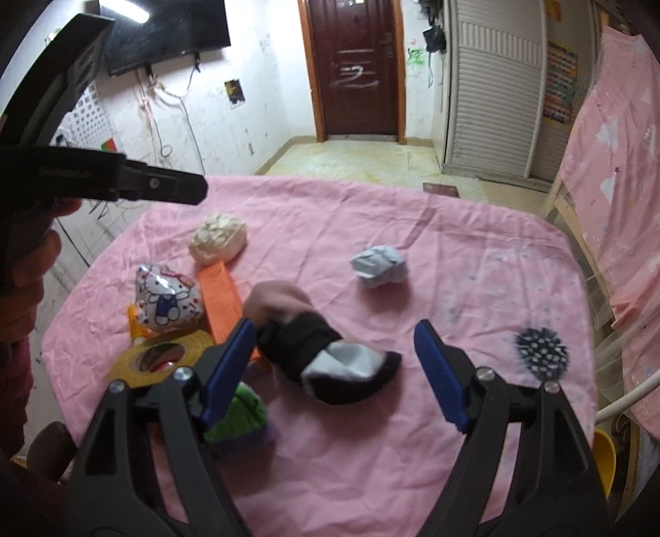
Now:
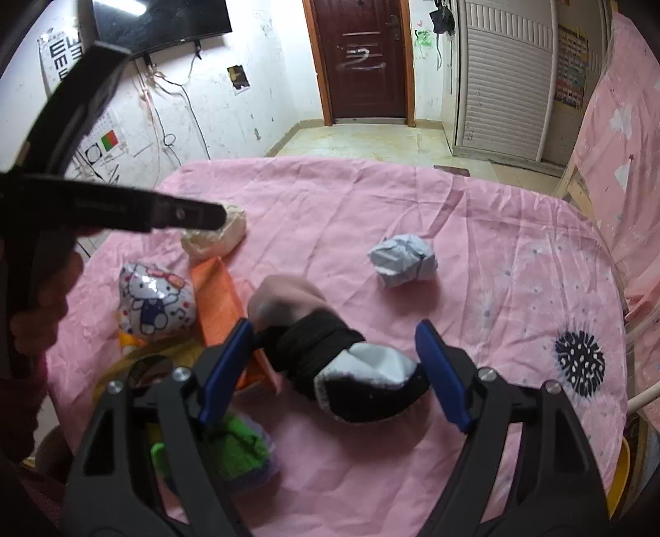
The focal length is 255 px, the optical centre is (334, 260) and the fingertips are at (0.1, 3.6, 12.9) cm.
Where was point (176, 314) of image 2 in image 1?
[188, 308]
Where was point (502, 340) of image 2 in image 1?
[465, 333]
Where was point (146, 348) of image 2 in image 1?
[157, 338]
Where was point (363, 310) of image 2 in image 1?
[345, 307]
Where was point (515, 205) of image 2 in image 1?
[483, 220]
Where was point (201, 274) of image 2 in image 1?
[207, 276]
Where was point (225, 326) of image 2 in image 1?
[229, 321]
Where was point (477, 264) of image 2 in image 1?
[445, 270]
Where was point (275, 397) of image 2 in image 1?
[271, 377]
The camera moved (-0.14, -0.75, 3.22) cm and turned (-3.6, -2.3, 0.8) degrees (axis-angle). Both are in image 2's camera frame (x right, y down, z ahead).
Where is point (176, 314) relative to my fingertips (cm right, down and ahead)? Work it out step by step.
Match in image 1: (188, 308)
Lens distortion: too large to triangulate
Estimated depth ≈ 13.1 cm
Right of the camera ≈ -9.6 cm
Down from the camera ≈ 3.3 cm
From the fingertips = (right, down, depth) - fingertips = (-9.6, 3.3, 13.1) - (0.1, 3.6, 12.9) = (-9.7, -0.3, 0.2) cm
If I closed now, would that point be between the fingertips? no
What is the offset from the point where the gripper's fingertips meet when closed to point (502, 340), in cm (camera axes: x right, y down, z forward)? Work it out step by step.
Match in image 1: (465, 333)
Lens distortion: too large to triangulate
Estimated depth ≈ 11.7 cm
Right of the camera ≈ 9.6 cm
Down from the camera ≈ 4.6 cm
From the fingertips = (right, down, depth) - fingertips = (9.6, 4.6, 11.7) - (0.1, 3.6, 12.9) = (9.5, 1.0, -1.2) cm
If I closed now, would that point be between the fingertips? no
